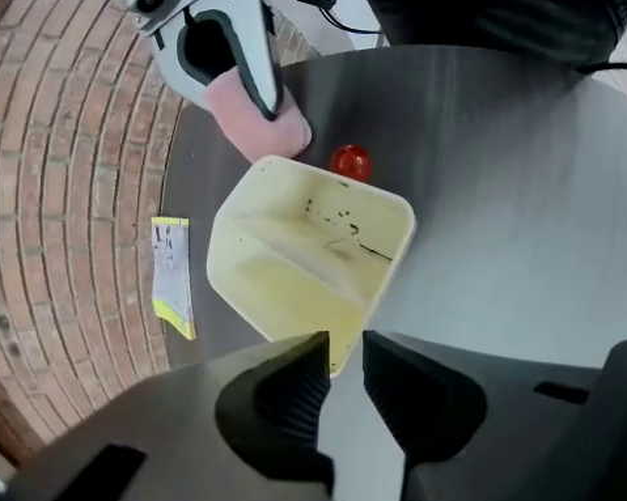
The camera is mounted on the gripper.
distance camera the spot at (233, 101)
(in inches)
4.2 inches
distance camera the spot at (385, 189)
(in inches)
6.9 inches
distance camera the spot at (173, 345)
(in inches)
20.4 inches
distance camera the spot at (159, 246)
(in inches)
17.7 inches
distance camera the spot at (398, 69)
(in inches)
5.8 inches
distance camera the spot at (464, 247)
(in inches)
5.7 inches
